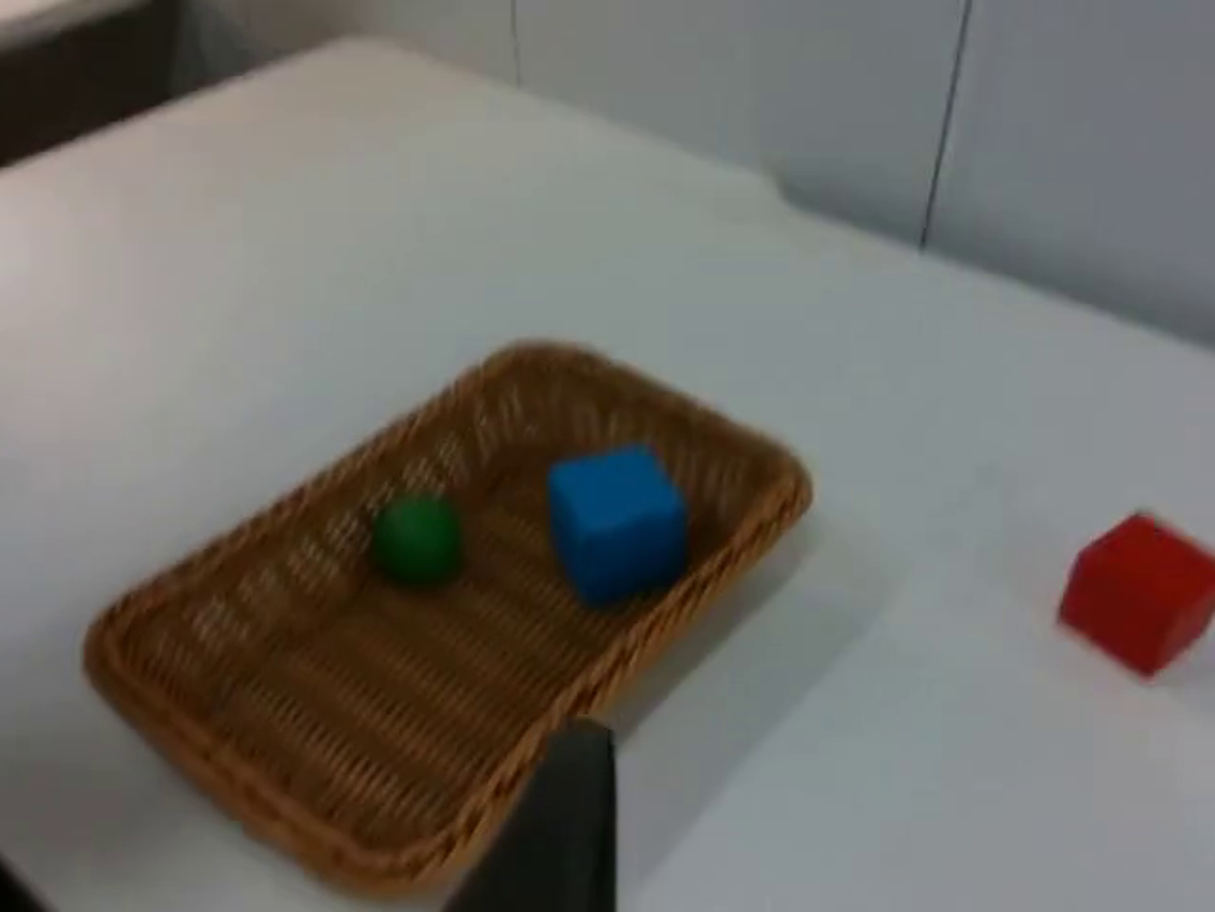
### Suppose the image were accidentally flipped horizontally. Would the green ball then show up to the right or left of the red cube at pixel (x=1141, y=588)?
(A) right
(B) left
(A)

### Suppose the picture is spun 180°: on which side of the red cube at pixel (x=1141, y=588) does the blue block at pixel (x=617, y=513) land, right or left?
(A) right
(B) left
(A)

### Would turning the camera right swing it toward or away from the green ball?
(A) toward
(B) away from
(B)

